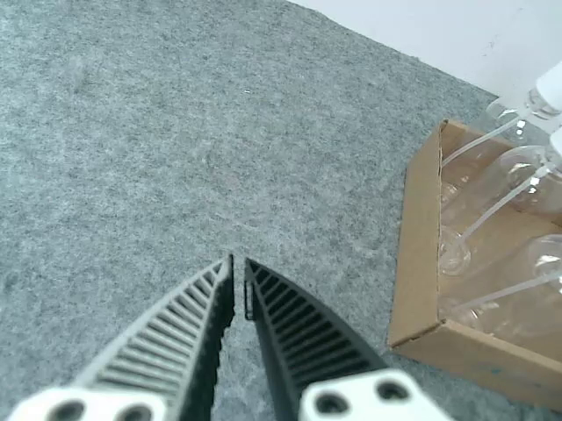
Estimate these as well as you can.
Prompt: does the camera sit more than 20 cm from the point at x=98, y=123
Yes or no?
Response: yes

Prompt: camera to the point at x=83, y=81 distance pls
Response: About 36.3 cm from the camera.

Prompt: Straight-line distance, the point at x=231, y=87 to the point at x=93, y=150?
Response: About 14.7 cm.

Prompt: Give me the depth of the point at x=80, y=130.
Response: Looks like 34.0 cm.

Prompt: Quick one: depth of the point at x=58, y=58?
Response: Close to 36.7 cm.

Prompt: Between the point at x=93, y=150 and the point at x=346, y=133, which is nearer the lens?
Response: It's the point at x=93, y=150.

Prompt: If I'm looking through this camera, how far away is the point at x=231, y=87?
Response: It's 40.2 cm away.

Prompt: I want to know how far the point at x=83, y=81 is from the point at x=98, y=123.
Response: They're about 4.9 cm apart.

